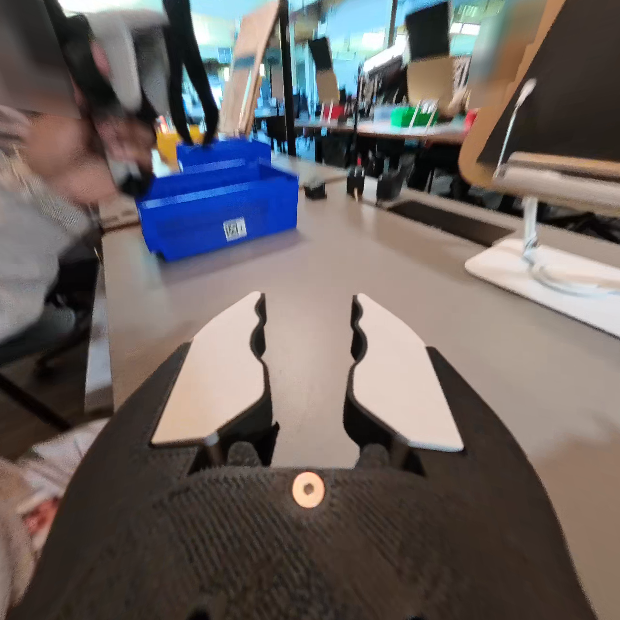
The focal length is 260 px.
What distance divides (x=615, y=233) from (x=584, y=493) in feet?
8.386

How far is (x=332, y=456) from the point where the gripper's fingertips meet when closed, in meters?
0.139

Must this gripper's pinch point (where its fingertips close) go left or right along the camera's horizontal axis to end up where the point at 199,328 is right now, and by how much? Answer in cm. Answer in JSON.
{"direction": "left", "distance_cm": 13.9}

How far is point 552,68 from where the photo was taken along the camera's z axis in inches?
10.94

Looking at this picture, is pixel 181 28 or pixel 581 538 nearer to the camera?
pixel 581 538

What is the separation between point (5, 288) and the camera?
9.89 inches

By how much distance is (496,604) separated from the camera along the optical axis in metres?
0.038

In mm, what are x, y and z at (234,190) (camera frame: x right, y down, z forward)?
(-128, -202, 438)

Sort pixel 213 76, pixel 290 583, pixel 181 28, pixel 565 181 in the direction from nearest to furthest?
pixel 290 583, pixel 181 28, pixel 565 181, pixel 213 76

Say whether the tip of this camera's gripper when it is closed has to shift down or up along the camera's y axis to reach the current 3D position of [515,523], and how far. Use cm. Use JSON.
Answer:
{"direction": "down", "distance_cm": 4.8}

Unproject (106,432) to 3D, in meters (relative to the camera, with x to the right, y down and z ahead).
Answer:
(-0.050, 0.030, 0.064)

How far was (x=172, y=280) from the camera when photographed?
1.371ft

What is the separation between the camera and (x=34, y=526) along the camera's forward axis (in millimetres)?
235

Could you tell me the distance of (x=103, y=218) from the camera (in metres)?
0.626

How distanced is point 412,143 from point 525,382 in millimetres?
2152

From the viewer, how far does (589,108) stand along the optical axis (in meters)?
0.256

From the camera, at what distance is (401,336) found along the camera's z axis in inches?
3.86

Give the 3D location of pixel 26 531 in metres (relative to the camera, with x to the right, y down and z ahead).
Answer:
(-0.250, 0.195, 0.229)

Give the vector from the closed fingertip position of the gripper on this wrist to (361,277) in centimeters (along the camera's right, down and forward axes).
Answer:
(8.0, -4.4, 25.7)

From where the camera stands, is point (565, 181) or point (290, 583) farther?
point (565, 181)

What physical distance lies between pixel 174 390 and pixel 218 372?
12mm

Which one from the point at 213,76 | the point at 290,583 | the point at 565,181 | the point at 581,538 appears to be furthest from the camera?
the point at 213,76

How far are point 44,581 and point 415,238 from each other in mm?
547

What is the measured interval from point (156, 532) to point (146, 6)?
1.020 ft

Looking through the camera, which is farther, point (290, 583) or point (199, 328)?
point (199, 328)

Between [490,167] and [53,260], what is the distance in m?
0.526

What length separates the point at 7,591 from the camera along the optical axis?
0.569ft
